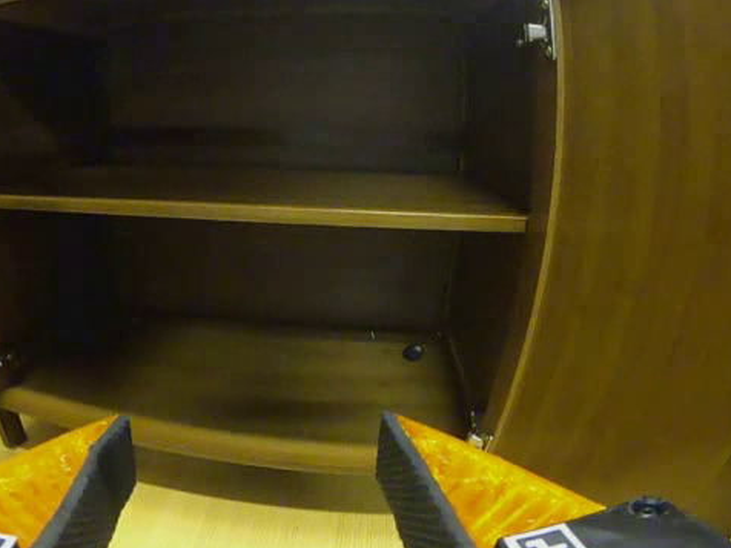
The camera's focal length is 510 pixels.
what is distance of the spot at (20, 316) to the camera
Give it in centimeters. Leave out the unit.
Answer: 49.1
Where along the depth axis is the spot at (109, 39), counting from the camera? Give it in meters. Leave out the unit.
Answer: 0.577
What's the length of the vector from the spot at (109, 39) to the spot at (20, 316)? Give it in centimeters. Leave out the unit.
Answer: 47.8
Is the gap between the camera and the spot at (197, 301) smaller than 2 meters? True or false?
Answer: True.
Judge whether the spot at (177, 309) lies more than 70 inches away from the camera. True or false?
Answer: False.
